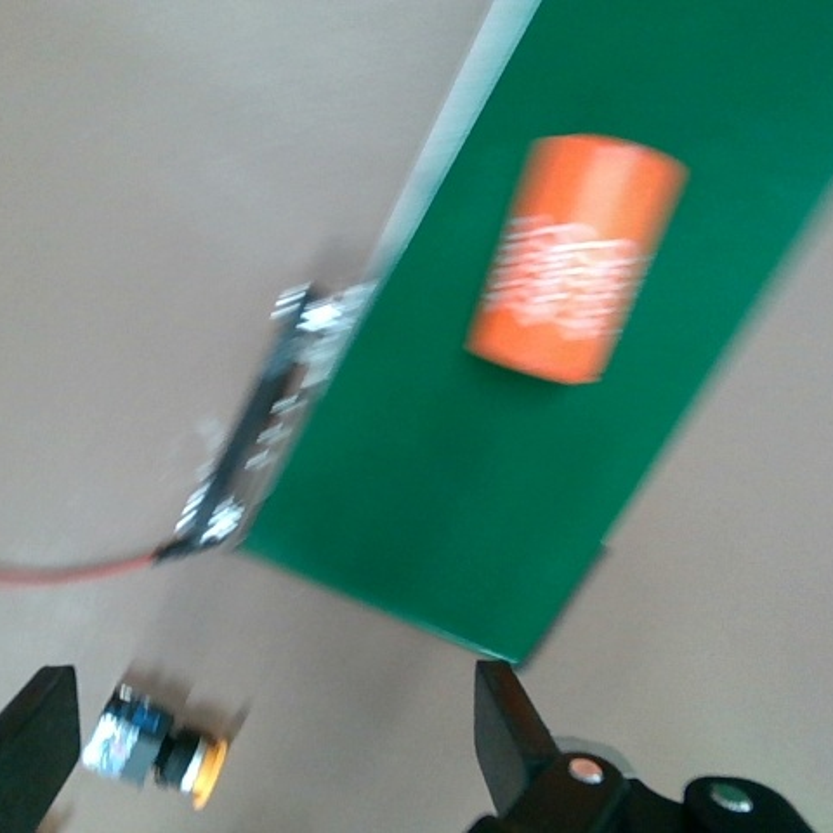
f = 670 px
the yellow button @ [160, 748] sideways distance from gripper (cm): left: 8.4
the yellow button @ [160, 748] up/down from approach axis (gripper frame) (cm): down: 14.4
